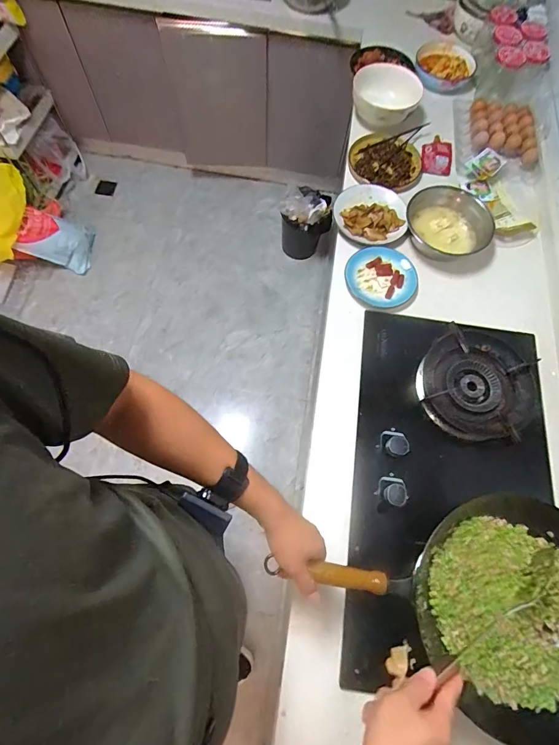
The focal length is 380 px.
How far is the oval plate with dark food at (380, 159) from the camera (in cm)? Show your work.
Endpoints: (347, 162), (421, 162)
Physical size ≈ 20.9 cm
Size in pixels = 421 − 347 = 74 px
Depth = focal length × physical size / size in pixels = 380 × 20.9 / 74 = 107.3 cm
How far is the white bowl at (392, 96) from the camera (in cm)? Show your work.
Endpoints: (352, 95), (422, 95)
Physical size ≈ 20.2 cm
Size in pixels = 422 − 352 = 70 px
Depth = focal length × physical size / size in pixels = 380 × 20.2 / 70 = 109.7 cm
